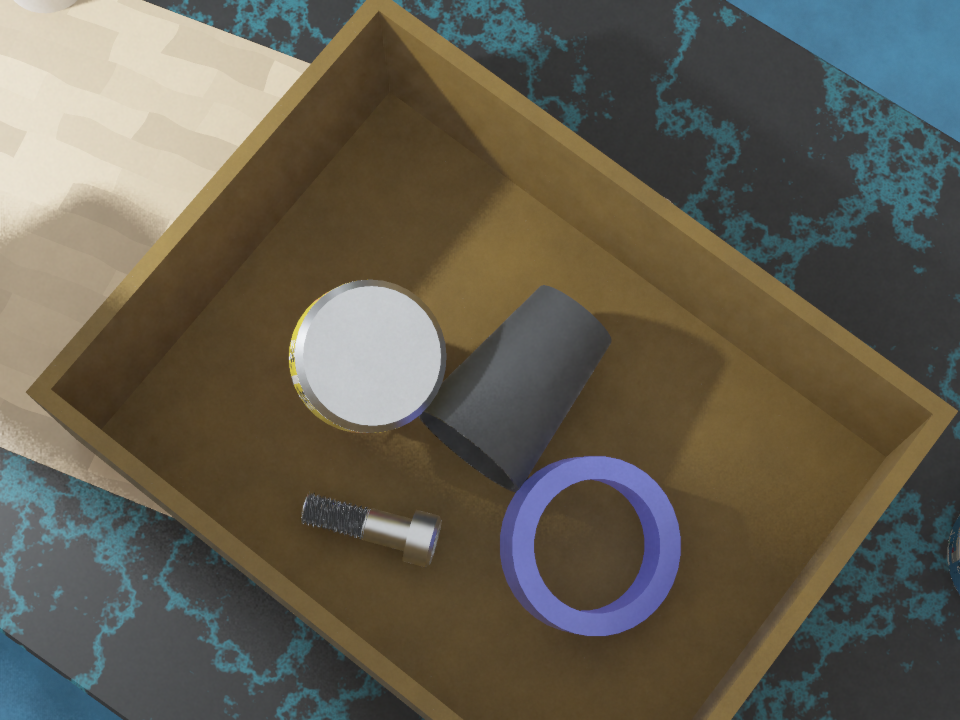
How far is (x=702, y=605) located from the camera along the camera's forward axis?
105.0cm

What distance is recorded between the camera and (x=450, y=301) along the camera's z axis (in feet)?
3.599

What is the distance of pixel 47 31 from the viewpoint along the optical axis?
3.761 feet

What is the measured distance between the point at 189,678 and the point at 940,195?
1.788 ft

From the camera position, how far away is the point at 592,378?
1085 mm

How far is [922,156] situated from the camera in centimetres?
112.5

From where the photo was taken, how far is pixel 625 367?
3.564ft

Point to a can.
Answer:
(367,357)

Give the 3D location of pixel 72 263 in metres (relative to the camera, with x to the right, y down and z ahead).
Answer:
(-0.252, -0.060, 1.108)

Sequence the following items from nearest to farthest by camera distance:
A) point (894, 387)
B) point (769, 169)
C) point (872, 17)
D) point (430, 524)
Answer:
point (894, 387), point (430, 524), point (769, 169), point (872, 17)

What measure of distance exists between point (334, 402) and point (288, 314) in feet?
0.424

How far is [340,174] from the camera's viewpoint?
3.668 ft

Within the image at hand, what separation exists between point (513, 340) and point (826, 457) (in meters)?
0.206

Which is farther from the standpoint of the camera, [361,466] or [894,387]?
[361,466]

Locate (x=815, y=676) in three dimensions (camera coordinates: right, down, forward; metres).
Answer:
(0.196, 0.184, 1.045)

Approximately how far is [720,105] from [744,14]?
0.065 m

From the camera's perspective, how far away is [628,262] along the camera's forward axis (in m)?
1.094

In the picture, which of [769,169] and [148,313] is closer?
[148,313]
